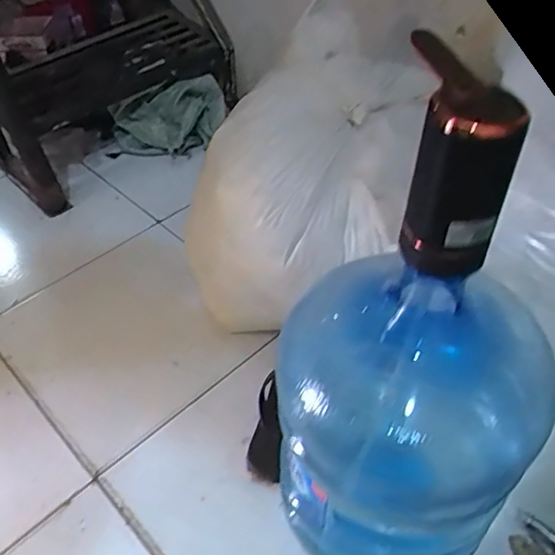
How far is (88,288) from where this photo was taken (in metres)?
1.367

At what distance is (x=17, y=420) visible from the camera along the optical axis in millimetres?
892

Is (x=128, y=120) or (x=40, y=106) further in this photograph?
(x=128, y=120)

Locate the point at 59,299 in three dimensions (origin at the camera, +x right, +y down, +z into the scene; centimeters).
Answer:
(-53.4, 5.5, 139.8)

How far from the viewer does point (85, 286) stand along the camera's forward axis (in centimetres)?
136.5

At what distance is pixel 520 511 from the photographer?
0.738 metres

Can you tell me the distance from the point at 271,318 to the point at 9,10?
122.2 centimetres

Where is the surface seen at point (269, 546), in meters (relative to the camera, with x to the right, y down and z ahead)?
(-0.011, 0.360, 0.765)

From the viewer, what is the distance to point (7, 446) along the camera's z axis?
86.9cm

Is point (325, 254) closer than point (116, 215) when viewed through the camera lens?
Yes

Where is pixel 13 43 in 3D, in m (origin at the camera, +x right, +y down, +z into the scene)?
(-0.625, -0.553, 1.350)

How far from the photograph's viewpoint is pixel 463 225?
1.304 feet

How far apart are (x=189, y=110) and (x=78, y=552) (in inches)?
37.50

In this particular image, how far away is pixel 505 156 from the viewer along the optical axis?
360mm

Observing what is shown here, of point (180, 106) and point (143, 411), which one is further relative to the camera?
point (180, 106)

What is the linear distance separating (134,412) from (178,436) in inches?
9.02

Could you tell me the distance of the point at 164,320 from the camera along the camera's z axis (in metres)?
1.312

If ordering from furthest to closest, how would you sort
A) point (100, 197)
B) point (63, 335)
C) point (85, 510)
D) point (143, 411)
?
1. point (63, 335)
2. point (100, 197)
3. point (143, 411)
4. point (85, 510)

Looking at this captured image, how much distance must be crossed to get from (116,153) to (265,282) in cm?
75.8

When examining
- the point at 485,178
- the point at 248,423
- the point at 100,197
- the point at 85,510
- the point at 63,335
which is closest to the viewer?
the point at 485,178

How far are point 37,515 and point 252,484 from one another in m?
0.302

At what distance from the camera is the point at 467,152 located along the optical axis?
1.180 ft

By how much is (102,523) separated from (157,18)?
3.821ft
